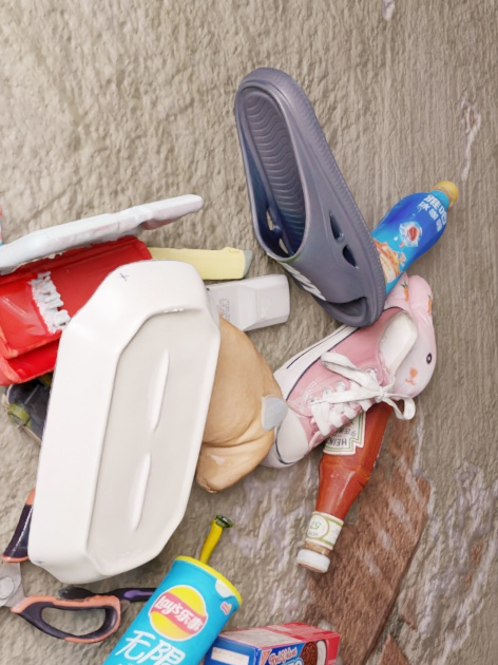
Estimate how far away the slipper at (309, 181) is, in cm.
90.7
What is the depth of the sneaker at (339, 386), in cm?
98.9
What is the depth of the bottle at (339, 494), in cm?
105.0
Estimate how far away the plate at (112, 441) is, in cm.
72.4
